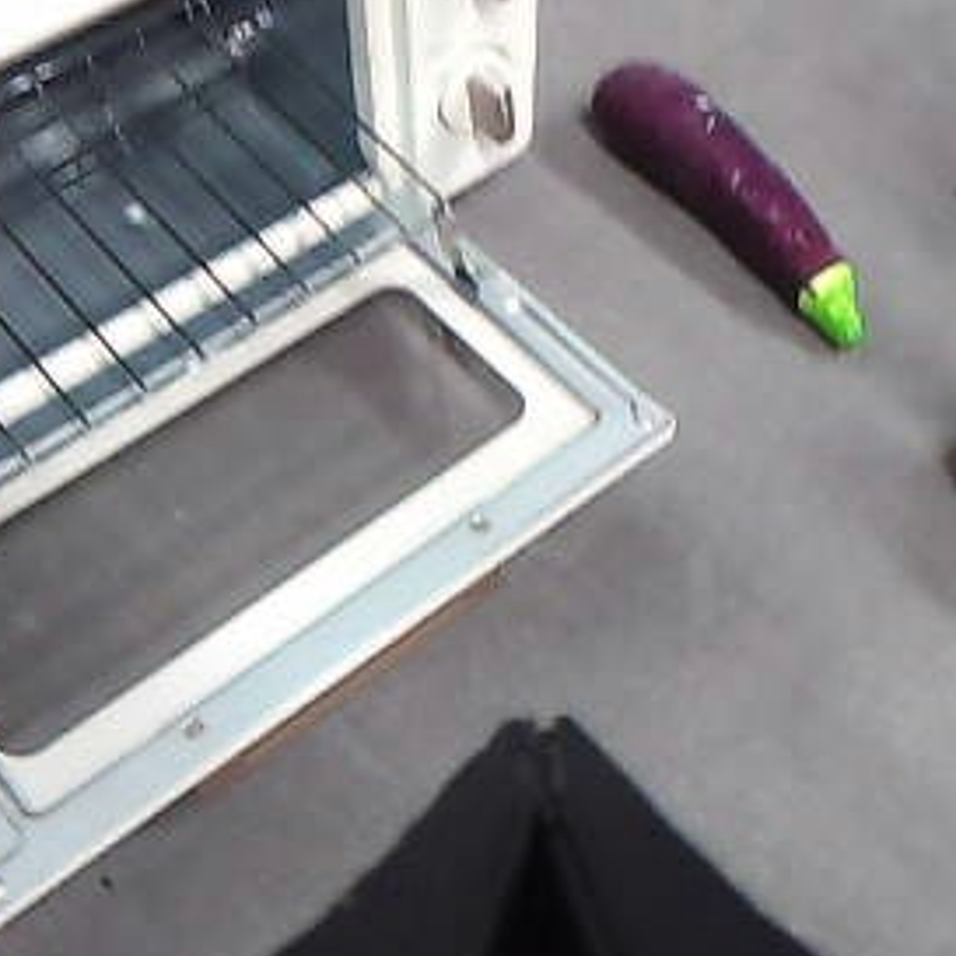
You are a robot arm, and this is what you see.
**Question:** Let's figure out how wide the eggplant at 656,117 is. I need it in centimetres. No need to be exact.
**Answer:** ~4 centimeters

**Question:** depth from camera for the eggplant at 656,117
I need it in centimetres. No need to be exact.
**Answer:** ~69 centimeters

